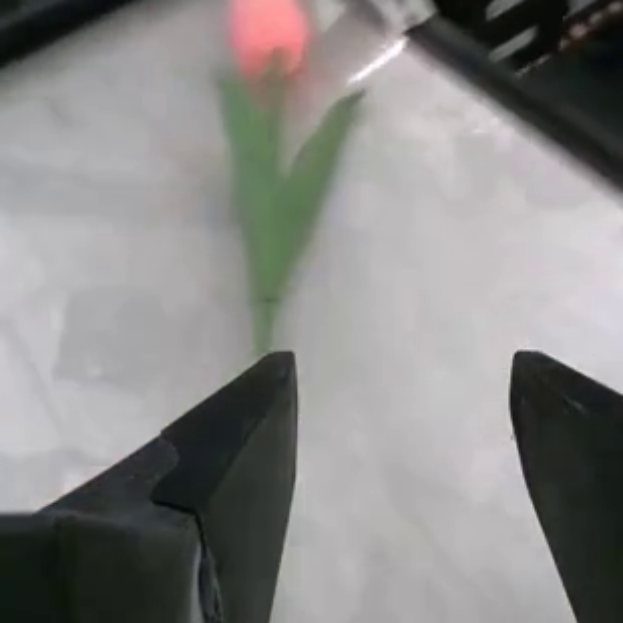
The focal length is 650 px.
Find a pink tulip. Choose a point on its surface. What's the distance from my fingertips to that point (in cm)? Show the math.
Where the fingertips would meet: at (404, 385), depth ≈ 11.0 cm
Pink tulip: at (268, 25), depth ≈ 24.9 cm
Forward = object depth - fingertip depth = 24.9 - 11.0 = 13.9 cm
Right of the fingertips ≈ -3.9 cm
Down from the fingertips ≈ -11.3 cm
Total distance = √(forward² + right² + down²) = √(13.9² + (-3.9)² + (-11.3)²) = 18.3 cm
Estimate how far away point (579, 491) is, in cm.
8.1
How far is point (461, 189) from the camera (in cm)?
21.9
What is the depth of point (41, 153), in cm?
26.0
